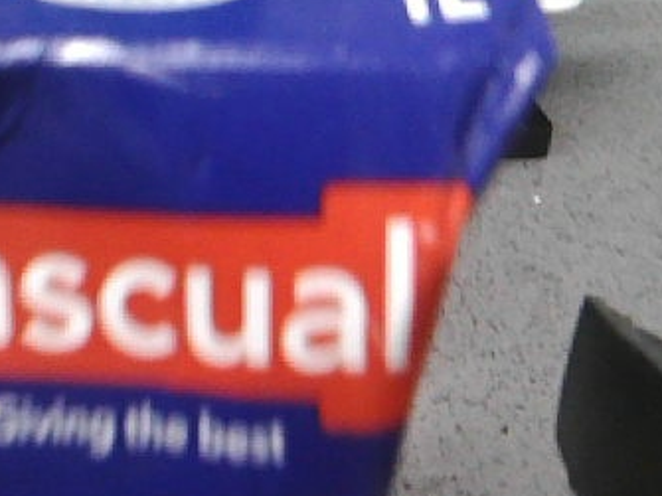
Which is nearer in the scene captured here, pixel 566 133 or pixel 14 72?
pixel 14 72

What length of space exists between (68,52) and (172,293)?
0.79 inches

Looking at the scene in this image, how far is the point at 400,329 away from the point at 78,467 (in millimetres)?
29

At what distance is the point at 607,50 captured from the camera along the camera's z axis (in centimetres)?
53.7

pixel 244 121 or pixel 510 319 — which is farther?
pixel 510 319

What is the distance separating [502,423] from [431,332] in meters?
0.231

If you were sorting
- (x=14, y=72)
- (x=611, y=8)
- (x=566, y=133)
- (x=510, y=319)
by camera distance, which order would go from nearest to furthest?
1. (x=14, y=72)
2. (x=510, y=319)
3. (x=566, y=133)
4. (x=611, y=8)

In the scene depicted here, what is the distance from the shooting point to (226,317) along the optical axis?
7.6cm

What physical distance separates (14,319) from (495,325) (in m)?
0.276

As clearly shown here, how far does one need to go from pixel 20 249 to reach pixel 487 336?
273 mm

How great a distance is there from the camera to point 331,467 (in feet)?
0.269

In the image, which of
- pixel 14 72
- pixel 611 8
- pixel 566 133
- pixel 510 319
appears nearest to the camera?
pixel 14 72

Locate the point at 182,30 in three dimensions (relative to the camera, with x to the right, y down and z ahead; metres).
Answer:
(-0.011, -0.016, 0.069)

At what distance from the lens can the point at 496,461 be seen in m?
0.291

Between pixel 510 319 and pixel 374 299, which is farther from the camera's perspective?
pixel 510 319

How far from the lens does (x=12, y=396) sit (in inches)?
3.09

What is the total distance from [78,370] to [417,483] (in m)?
0.215

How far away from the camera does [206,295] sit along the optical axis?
0.075 m

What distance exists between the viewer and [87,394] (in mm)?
79

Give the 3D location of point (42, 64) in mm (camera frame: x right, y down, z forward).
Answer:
(-21, -13, 68)

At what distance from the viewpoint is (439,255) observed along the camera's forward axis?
0.076m

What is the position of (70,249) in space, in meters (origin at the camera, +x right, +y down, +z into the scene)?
(-0.020, 0.000, 0.074)

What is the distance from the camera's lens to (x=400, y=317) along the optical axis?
0.252 ft
